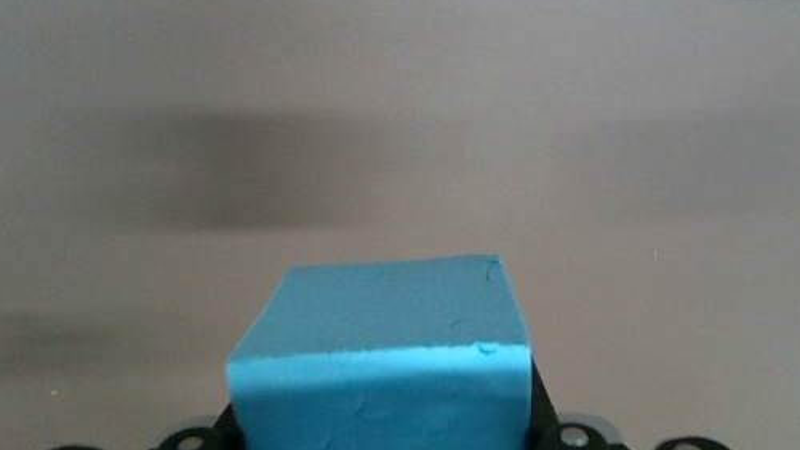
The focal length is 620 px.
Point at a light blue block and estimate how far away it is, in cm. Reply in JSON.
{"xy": [380, 377], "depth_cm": 11.6}
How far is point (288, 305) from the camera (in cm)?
14.4
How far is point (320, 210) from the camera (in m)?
0.37
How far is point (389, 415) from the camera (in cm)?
11.7
